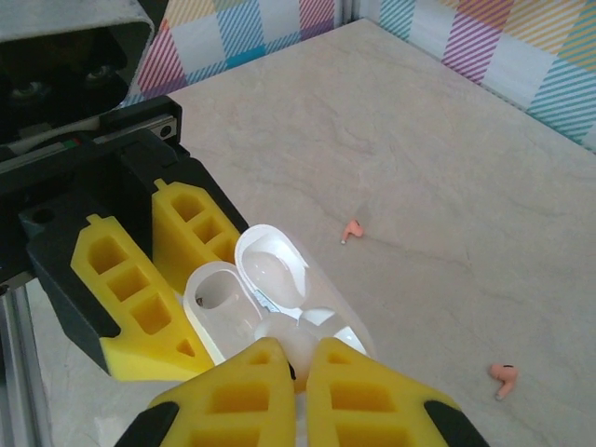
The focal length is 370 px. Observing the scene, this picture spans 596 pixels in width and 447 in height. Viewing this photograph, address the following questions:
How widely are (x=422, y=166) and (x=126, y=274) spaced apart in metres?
0.45

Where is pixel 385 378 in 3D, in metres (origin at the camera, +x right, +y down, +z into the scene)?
(0.018, 0.030, 0.070)

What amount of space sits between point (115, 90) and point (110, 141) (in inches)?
1.22

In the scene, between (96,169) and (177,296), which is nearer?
(96,169)

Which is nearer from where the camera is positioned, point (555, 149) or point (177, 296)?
point (177, 296)

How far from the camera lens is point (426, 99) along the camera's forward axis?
0.58 m

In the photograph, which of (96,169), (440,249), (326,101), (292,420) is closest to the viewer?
(292,420)

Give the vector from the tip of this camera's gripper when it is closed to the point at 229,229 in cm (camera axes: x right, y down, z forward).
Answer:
(-2.5, -3.3, 4.4)

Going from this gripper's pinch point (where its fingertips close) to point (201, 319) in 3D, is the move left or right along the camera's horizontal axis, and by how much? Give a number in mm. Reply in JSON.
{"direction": "left", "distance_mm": 29}

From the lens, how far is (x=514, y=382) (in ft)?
1.07

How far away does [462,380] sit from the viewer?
0.33 metres

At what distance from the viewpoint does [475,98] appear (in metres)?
0.57

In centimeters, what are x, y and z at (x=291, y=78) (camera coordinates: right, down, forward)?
(-0.5, -25.4, 63.5)

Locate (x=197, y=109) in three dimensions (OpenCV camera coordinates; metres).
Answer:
(-0.158, -0.190, 0.602)

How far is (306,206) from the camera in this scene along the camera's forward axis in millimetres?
466

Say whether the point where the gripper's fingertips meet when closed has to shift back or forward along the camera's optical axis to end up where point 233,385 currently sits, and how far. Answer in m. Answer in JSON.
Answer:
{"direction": "back", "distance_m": 0.023}

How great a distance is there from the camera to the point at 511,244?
41.4 centimetres

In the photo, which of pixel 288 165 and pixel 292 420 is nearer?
pixel 292 420

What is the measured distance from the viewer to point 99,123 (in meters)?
0.14

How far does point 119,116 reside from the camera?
5.65 inches

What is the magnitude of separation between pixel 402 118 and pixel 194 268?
499 mm

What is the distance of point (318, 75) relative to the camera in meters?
0.64

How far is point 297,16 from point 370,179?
452mm

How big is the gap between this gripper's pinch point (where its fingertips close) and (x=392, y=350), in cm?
29.2

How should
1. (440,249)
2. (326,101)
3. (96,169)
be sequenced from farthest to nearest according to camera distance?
(326,101), (440,249), (96,169)

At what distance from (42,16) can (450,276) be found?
404 millimetres

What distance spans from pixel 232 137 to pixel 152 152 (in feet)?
1.42
